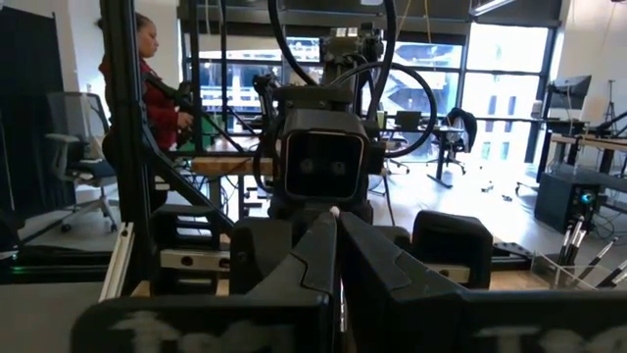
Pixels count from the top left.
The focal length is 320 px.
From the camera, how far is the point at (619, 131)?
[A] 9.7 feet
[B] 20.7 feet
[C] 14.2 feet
[A] 9.7 feet
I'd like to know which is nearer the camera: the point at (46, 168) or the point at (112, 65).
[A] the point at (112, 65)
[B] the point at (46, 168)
[A] the point at (112, 65)
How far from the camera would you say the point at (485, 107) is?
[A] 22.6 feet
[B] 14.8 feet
[B] 14.8 feet
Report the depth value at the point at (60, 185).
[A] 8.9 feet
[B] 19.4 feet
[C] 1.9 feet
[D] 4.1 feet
[A] 8.9 feet
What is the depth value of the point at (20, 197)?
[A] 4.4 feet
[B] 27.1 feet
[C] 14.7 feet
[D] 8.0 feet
[D] 8.0 feet
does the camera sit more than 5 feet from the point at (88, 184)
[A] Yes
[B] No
[A] Yes
